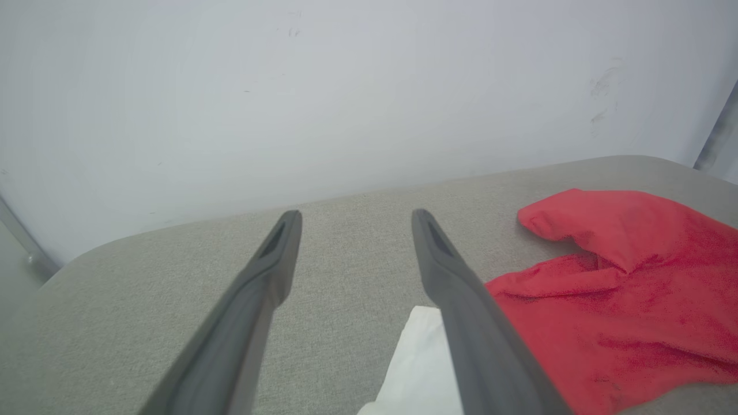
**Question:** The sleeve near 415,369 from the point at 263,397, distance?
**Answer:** approximately 0.118 m

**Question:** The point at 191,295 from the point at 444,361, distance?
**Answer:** approximately 0.263 m

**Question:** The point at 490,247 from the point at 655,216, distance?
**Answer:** approximately 0.163 m

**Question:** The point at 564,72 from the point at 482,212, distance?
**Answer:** approximately 0.503 m

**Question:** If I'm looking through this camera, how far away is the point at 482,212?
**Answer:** approximately 0.393 m

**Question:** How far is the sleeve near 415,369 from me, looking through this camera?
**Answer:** approximately 0.217 m

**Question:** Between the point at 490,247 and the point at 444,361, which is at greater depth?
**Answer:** the point at 490,247

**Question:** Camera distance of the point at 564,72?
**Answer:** approximately 0.642 m

